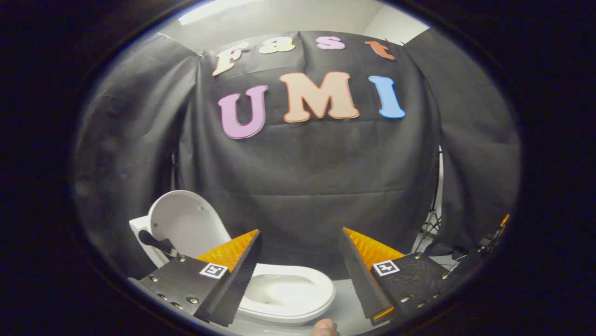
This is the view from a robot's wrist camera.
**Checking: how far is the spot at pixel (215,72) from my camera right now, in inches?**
I'd estimate 27 inches.

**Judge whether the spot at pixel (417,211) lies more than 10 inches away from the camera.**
yep

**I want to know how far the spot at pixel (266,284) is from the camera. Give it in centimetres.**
Maybe 41 centimetres.

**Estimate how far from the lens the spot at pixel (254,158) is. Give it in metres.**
Roughly 0.74 metres from the viewpoint.

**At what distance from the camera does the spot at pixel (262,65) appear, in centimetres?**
It's 65 centimetres away.

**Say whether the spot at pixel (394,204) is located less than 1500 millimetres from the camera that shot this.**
yep

